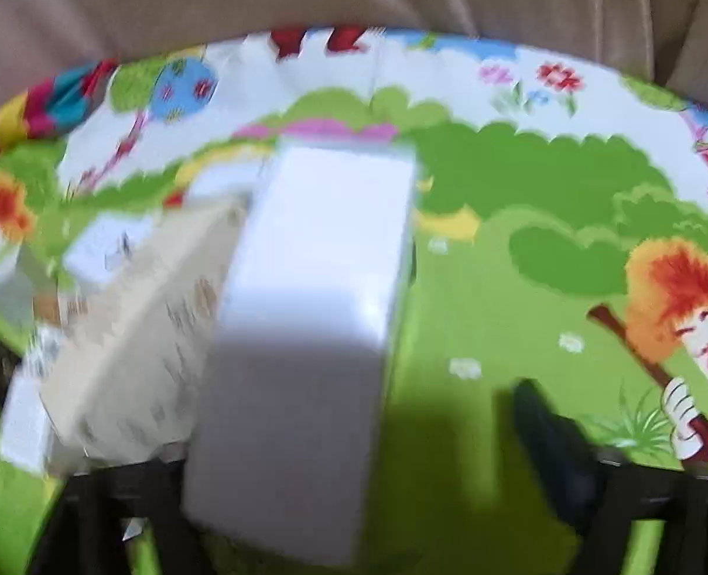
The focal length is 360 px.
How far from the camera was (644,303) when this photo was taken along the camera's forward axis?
139 millimetres

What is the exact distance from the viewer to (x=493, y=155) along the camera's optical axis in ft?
0.726

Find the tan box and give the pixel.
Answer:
(147, 327)

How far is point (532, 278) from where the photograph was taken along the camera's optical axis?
0.519 ft

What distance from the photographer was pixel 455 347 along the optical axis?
141 mm

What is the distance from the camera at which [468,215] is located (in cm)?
19.0

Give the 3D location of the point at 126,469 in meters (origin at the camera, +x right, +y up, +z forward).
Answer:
(-0.060, -0.046, 0.070)

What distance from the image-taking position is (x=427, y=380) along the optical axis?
0.133 meters

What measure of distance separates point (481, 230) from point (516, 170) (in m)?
0.066

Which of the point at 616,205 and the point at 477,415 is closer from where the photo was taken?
the point at 477,415

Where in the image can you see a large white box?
[312,327]

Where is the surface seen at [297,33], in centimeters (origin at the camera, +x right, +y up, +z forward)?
(-6.2, 24.8, 28.8)

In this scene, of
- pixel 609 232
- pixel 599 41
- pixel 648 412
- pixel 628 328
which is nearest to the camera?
pixel 648 412

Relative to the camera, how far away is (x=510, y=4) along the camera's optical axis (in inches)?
8.63

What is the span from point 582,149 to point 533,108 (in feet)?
0.179

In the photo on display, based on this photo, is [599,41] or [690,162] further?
[599,41]

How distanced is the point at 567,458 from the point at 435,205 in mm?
156

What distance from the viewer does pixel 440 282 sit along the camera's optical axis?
16.3 centimetres

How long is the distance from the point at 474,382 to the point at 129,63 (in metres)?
0.515
